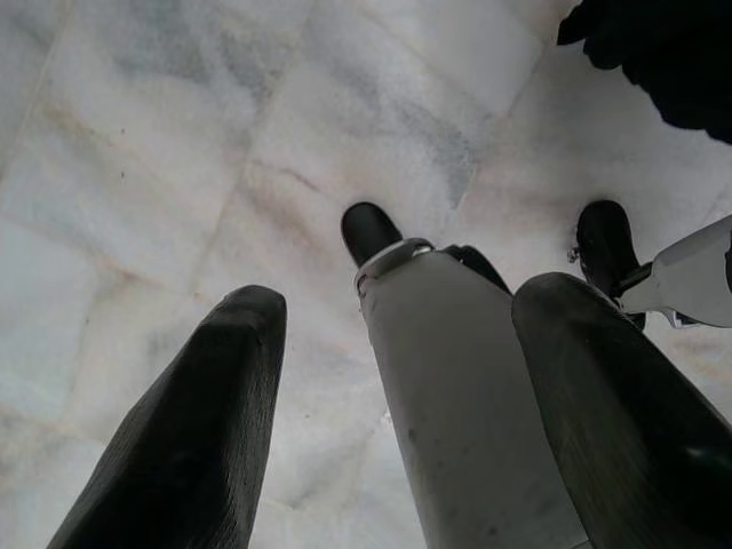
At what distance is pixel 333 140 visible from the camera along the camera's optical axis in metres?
0.588

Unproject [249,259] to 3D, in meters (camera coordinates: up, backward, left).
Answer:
(0.019, -0.606, 0.160)

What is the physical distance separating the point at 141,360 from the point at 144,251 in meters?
0.150

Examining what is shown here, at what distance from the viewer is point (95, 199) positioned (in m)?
0.585

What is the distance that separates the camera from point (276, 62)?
1.871 ft

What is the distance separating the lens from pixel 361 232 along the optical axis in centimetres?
57.7

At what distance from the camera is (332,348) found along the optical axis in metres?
0.631

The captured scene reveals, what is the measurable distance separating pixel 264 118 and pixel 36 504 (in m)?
0.624

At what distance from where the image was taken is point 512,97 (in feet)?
1.949

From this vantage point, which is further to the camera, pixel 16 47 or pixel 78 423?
pixel 78 423

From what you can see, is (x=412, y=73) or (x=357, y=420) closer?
(x=412, y=73)

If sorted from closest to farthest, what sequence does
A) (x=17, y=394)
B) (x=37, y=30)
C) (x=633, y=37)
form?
(x=633, y=37)
(x=37, y=30)
(x=17, y=394)

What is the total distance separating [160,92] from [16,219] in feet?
0.816

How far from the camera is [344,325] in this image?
627mm

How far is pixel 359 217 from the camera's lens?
586 mm

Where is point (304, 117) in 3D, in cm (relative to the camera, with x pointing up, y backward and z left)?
(19.7, -58.2, 8.4)

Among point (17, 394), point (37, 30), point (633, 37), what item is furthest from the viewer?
point (17, 394)

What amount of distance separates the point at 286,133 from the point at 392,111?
13.8cm

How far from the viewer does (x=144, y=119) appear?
57.3 centimetres

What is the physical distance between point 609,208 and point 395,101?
315 mm

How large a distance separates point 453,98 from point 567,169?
180 millimetres

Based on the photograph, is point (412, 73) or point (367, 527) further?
point (367, 527)

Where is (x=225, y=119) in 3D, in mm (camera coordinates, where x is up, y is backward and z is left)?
(194, -577, 183)
